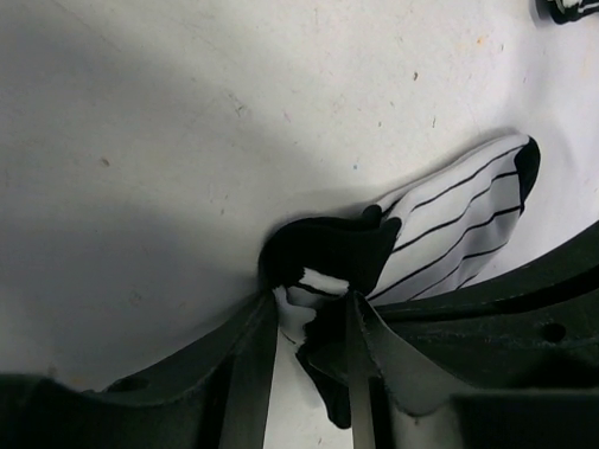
[request] what's the real distance the point at (188, 396) to the point at (178, 206)
In inches, please. Reply in plain English.
[reply] A straight line from the point at (188, 396) to the point at (178, 206) would be 2.4 in long.
[request] Please give distance of the point at (320, 30) from the point at (91, 154). In inches, please. Reply in plain English.
[reply] The real-world distance between the point at (320, 30) and the point at (91, 154) is approximately 2.7 in.
[request] Is the point at (77, 136) or the point at (320, 30) the nearer one? Reply in plain English.
[reply] Of the point at (77, 136) and the point at (320, 30), nearest the camera position is the point at (77, 136).
[request] Estimate how far from the lens the point at (178, 206) is. In inches, please. Reply in plain English.
[reply] From the look of it, the point at (178, 206) is 4.6 in from the camera.
[request] Tell me how far into the scene the point at (8, 322) sits, measured from the camera. In inches, please. Reply in plain English.
[reply] The estimated depth of the point at (8, 322) from the camera is 3.9 in.
